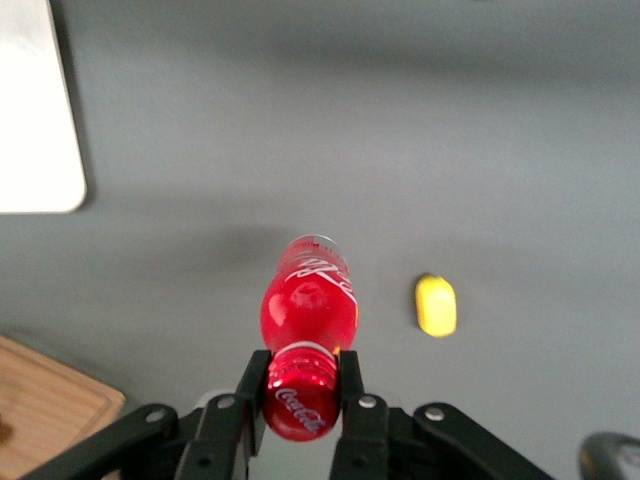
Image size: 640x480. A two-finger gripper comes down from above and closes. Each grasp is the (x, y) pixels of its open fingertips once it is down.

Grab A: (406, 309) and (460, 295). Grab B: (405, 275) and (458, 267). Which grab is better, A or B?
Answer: A

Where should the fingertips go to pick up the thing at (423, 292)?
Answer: [[407, 305], [457, 300]]

